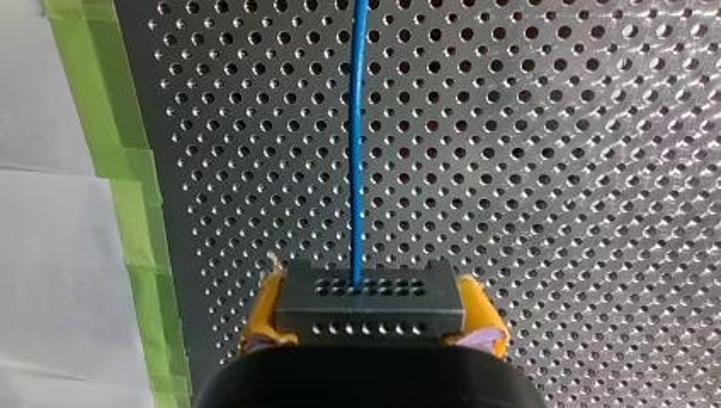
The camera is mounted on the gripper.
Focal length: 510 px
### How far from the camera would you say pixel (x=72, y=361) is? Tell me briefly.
Around 20.6 in.

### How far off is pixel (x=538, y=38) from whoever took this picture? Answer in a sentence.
The camera is 12.8 in from pixel (x=538, y=38).

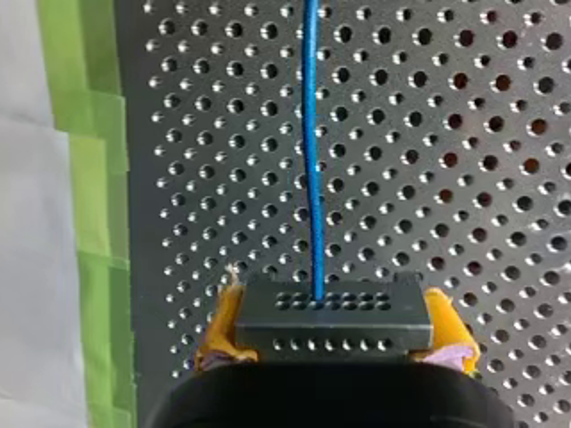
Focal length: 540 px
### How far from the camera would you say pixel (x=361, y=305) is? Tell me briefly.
Around 4.5 in.

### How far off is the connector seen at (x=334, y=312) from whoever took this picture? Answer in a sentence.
The camera is 4.4 in from the connector seen at (x=334, y=312).

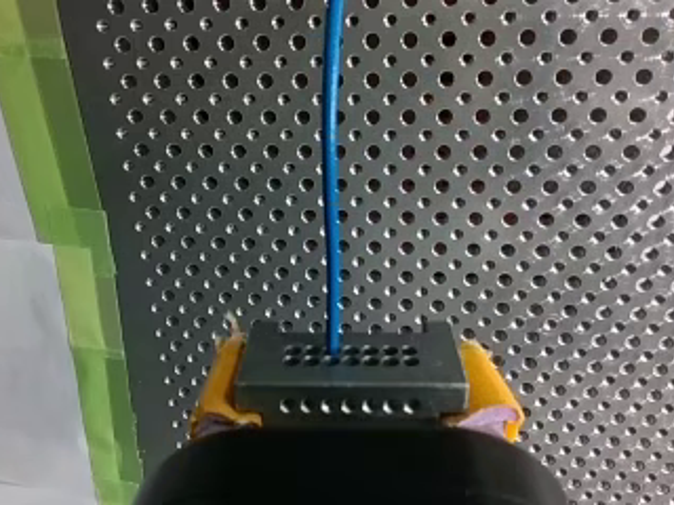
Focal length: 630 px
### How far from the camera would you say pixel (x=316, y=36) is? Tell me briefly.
Around 13.6 in.

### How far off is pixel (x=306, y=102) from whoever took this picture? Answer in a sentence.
The camera is 14.2 in from pixel (x=306, y=102).

